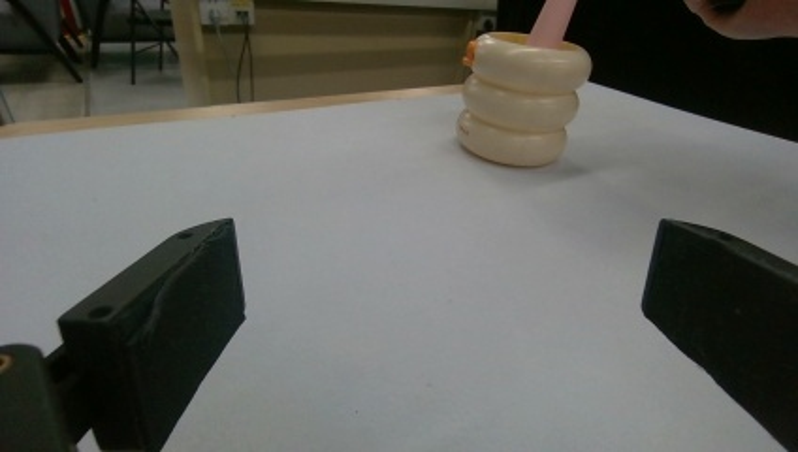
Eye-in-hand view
Judging by the image, how wide do you think the cream holder is?
A) 9.6 cm
B) 4.8 cm
C) 19.0 cm
D) 2.4 cm
A
Calculate the distance from the cream holder seen at x=524, y=80 to the pink brush seen at x=550, y=27.
A) 7.3 cm
B) 4.8 cm
B
